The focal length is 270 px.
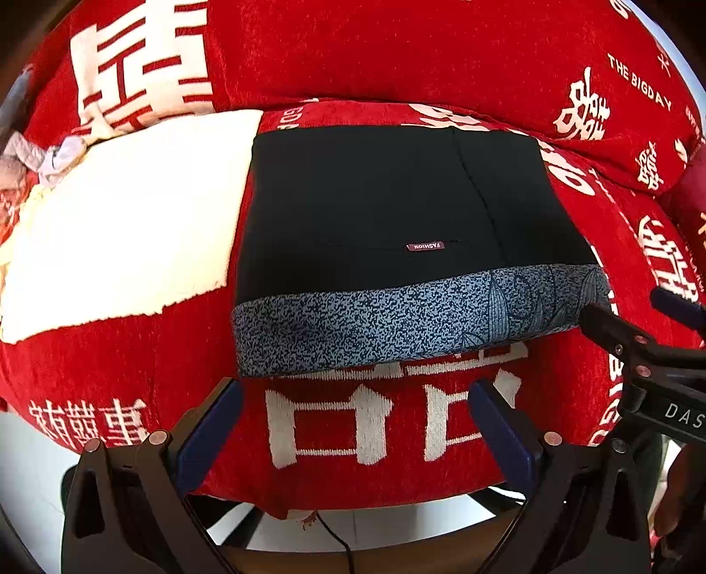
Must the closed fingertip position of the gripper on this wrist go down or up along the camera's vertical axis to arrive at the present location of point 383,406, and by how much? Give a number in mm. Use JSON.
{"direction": "down", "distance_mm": 38}

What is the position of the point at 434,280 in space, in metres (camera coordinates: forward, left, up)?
(0.140, -0.043, 0.011)

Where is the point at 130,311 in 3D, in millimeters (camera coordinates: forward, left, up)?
(193, 211, -11)

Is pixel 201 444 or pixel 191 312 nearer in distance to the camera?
pixel 201 444

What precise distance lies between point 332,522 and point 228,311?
2.028 ft

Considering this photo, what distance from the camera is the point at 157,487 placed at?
42mm

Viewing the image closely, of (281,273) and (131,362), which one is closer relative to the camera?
(281,273)

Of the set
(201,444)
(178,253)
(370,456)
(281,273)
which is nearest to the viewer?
(201,444)

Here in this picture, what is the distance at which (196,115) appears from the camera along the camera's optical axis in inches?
13.18

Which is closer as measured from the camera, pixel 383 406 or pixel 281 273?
pixel 281 273

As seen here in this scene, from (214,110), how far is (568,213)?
1.886 ft

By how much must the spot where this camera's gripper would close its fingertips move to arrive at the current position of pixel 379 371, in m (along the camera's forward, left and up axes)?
(0.049, -0.017, -0.014)

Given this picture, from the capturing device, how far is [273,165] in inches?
7.03

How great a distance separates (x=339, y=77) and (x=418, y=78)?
0.125 meters

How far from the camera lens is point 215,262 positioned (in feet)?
0.687

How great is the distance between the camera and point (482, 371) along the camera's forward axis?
18.5cm

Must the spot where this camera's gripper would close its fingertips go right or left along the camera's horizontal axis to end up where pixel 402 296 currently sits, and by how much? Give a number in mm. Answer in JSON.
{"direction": "right", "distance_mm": 24}

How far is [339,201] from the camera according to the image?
0.163 metres

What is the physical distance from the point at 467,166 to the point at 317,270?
0.142 metres

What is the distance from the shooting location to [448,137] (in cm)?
19.2

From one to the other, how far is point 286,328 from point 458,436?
147 mm

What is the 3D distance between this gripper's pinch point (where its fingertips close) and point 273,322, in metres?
0.047

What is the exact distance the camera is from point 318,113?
0.331 meters

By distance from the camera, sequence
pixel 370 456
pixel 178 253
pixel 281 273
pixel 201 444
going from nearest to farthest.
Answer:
1. pixel 201 444
2. pixel 281 273
3. pixel 370 456
4. pixel 178 253

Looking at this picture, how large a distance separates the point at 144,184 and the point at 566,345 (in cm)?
51.2

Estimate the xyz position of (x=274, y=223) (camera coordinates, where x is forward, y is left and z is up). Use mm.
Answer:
(156, 49, 46)

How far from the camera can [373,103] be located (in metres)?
0.359
